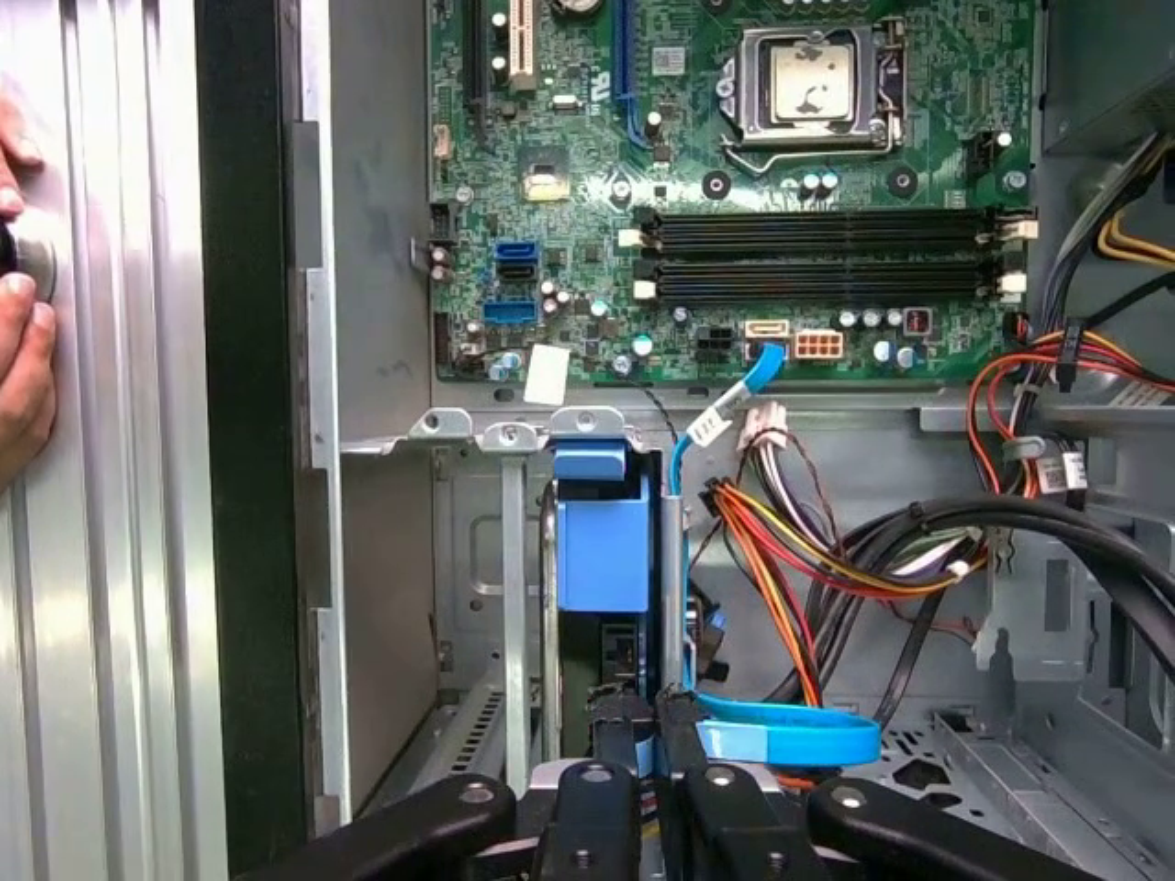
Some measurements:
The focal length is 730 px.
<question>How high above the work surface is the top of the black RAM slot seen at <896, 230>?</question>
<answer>0.019 metres</answer>
